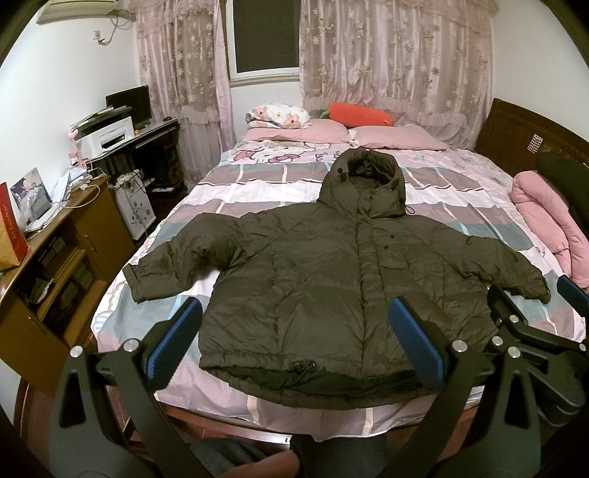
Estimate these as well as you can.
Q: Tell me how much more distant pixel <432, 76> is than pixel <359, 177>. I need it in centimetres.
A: About 35.1 cm
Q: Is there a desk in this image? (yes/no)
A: Yes
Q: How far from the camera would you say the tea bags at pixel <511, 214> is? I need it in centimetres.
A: No tea bags in this image
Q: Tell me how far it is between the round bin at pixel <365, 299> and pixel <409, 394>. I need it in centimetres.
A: Round bin not found
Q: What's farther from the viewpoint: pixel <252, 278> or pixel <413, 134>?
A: Pixel <413, 134>
